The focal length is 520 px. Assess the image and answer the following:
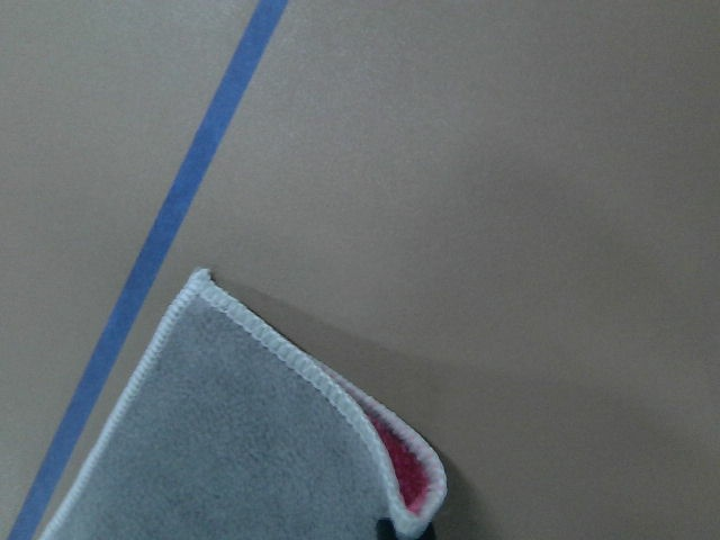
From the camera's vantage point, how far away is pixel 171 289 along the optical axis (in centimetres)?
19.7

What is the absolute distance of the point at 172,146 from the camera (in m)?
0.195

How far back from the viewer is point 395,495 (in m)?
0.167

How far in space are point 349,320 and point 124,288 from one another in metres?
0.091

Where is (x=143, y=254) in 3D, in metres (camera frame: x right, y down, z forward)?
(-0.083, -0.005, 0.199)

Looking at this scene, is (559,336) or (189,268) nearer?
(559,336)

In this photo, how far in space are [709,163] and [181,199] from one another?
6.90 inches

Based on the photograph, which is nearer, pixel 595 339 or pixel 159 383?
pixel 595 339

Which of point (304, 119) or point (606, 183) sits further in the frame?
point (304, 119)

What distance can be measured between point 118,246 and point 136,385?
54mm

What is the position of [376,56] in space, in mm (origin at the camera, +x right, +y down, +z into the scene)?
(5, -71, 175)

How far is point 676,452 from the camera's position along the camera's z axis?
15.8 cm

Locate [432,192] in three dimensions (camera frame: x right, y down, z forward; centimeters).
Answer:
(2.4, -2.5, 17.3)

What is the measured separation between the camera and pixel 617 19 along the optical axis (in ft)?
0.517

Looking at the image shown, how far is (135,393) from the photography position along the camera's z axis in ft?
0.653

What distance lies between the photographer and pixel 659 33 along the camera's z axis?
155 millimetres

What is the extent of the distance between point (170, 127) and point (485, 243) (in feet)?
0.404

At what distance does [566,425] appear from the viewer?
0.165 m

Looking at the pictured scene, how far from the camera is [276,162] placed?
0.608 feet

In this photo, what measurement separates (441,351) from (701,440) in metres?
0.082

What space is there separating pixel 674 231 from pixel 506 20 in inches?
3.29
